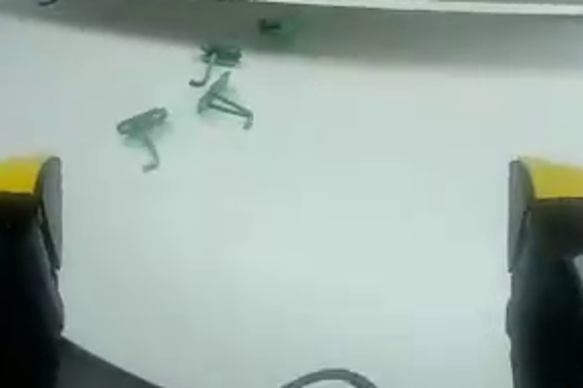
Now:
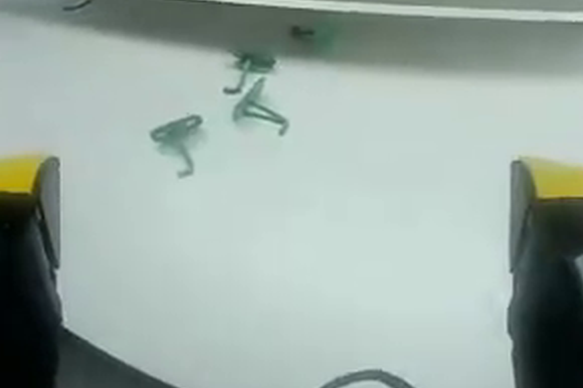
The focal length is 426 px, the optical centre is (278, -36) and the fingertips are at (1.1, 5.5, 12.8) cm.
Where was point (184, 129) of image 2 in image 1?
[150, 121]
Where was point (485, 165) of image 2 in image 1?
[456, 160]
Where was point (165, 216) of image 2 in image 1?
[139, 210]
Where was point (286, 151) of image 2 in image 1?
[256, 146]
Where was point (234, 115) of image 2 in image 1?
[198, 108]
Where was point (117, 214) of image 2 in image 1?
[86, 207]
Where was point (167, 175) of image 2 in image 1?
[133, 169]
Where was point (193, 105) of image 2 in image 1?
[159, 98]
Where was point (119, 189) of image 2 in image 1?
[88, 183]
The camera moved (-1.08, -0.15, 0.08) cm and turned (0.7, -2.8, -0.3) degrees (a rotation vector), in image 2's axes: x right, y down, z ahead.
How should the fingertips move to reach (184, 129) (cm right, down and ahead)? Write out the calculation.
Same point in image 1: (150, 121)
Lens distortion: too large to triangulate
Estimated depth ≈ 32.5 cm
Right of the camera ≈ -7.6 cm
Down from the camera ≈ 13.5 cm
Offset = (right, down, depth) - fingertips = (-7.6, 13.5, 32.5) - (1.1, 5.5, 12.8) = (-8.7, 8.0, 19.7) cm
Is that point where the fingertips would close? no
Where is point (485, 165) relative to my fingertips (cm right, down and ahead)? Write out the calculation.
Same point in image 1: (456, 160)
Lens distortion: too large to triangulate
Estimated depth ≈ 25.0 cm
Right of the camera ≈ 14.6 cm
Down from the camera ≈ 14.2 cm
Offset = (right, down, depth) - fingertips = (14.6, 14.2, 25.0) - (1.1, 5.5, 12.8) = (13.5, 8.7, 12.2) cm
Is that point where the fingertips would close? no
